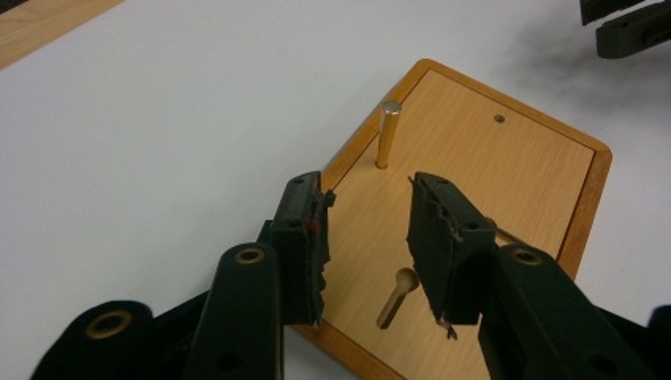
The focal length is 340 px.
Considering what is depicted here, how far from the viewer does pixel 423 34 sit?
0.26 m

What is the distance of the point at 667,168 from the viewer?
0.21m

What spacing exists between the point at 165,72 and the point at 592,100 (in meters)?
0.29

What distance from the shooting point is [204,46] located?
0.24 metres

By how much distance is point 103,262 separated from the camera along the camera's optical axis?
0.17 meters

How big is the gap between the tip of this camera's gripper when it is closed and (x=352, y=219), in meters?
0.05

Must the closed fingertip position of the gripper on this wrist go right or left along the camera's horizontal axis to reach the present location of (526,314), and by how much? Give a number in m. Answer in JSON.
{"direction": "right", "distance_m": 0.023}

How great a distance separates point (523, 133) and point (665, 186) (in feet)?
0.31

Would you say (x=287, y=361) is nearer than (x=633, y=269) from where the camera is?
Yes

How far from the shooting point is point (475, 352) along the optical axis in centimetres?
13.4

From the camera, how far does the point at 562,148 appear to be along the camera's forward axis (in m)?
0.18

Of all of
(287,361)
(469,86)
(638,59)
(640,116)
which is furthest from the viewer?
(638,59)

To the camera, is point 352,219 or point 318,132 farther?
point 318,132

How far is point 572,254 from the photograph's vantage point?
15.6 centimetres

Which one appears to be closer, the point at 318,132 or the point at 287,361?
the point at 287,361

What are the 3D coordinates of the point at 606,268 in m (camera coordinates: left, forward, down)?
(-0.139, 0.174, 0.040)

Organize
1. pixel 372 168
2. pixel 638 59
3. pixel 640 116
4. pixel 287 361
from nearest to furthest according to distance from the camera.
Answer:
pixel 287 361 → pixel 372 168 → pixel 640 116 → pixel 638 59

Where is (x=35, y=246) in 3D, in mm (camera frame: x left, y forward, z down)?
(148, 168, 28)

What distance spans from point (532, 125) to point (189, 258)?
19.6 centimetres

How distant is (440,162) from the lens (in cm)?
17.6

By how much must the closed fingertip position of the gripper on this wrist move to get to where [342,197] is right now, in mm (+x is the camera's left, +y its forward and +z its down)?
(7, 52, 1)

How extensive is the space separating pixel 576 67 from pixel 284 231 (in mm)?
271

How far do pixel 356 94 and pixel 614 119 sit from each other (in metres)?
0.17

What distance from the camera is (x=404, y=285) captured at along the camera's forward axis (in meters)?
0.14

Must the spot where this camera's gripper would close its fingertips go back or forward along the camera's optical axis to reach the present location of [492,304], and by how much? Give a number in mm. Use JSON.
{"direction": "back", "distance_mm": 38}

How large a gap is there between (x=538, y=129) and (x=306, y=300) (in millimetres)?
174

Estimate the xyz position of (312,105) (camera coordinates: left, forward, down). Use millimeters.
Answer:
(15, 218, -54)
